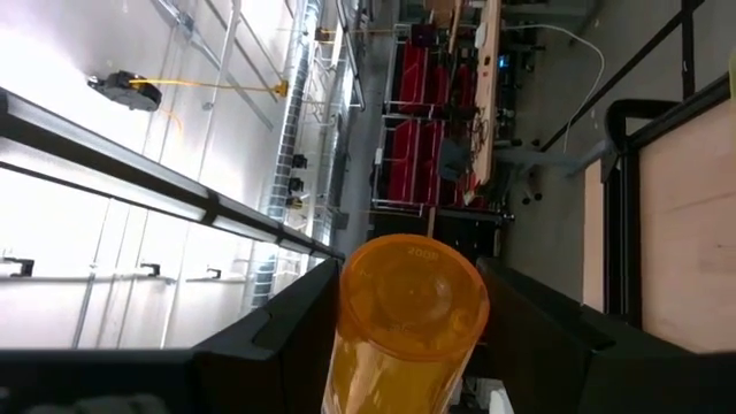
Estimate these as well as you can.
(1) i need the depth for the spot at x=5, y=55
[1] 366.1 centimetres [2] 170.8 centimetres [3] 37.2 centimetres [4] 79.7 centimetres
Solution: 2
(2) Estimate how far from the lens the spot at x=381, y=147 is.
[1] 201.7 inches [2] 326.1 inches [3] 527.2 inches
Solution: 1
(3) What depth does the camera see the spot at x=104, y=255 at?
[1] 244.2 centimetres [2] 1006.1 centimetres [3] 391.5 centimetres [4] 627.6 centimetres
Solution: 1
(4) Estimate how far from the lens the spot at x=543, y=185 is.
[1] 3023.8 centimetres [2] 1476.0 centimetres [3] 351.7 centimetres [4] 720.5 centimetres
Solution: 3
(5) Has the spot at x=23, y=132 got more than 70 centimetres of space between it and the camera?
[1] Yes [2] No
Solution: 1
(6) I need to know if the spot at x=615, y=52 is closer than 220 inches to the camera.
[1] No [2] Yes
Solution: 2
